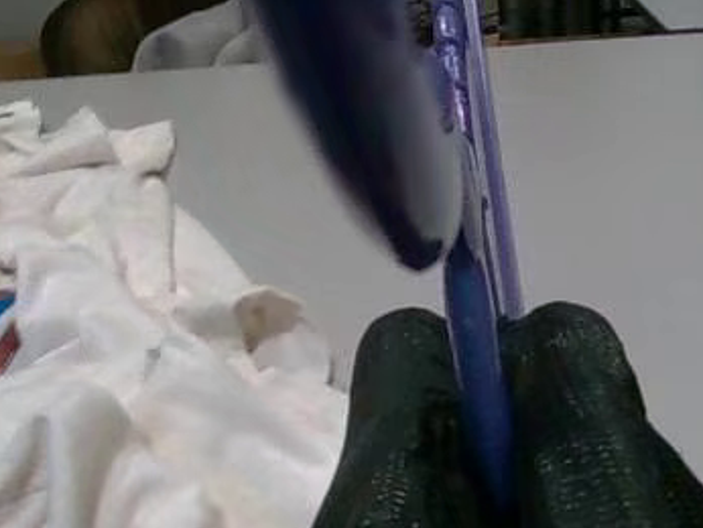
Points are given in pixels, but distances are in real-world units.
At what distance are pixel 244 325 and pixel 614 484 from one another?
0.779 ft

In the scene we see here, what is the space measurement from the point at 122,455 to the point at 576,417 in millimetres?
192

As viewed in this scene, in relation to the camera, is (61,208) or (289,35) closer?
(289,35)

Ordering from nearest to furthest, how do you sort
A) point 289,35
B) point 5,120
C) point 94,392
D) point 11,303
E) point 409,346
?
point 289,35
point 409,346
point 94,392
point 11,303
point 5,120

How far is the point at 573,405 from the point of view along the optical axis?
70 millimetres

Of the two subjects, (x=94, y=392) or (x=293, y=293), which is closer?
(x=94, y=392)

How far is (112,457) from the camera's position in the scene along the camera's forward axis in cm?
23.5

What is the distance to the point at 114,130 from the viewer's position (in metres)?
0.586

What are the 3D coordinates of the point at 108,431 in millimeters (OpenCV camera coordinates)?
(-67, 47, 237)

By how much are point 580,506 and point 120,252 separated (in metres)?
0.332

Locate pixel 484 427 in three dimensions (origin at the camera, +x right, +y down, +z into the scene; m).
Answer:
(0.012, 0.014, 0.072)

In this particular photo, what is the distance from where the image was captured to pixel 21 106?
2.333ft

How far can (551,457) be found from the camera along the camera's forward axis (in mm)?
65

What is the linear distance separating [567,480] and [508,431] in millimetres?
11

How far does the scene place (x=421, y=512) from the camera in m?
0.060

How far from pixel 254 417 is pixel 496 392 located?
0.176m

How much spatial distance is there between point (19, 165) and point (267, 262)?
0.722ft

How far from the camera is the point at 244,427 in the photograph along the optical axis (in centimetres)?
24.2

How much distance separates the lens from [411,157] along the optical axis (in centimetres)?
6.5

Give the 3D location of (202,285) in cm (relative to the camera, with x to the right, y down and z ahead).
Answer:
(-5.6, 0.9, 32.5)

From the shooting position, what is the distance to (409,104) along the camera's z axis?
0.206 feet

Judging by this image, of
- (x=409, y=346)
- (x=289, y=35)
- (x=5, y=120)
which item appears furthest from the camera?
(x=5, y=120)

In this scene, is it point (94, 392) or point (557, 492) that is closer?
point (557, 492)
